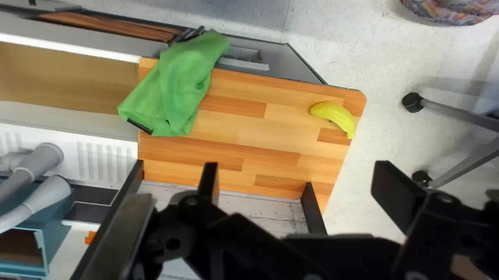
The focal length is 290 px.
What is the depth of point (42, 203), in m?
0.532
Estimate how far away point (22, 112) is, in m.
0.565
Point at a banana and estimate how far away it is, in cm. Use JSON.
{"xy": [326, 110], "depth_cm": 50.1}
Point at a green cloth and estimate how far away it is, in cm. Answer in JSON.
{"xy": [160, 104], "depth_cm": 48.4}
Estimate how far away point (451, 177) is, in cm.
124.6
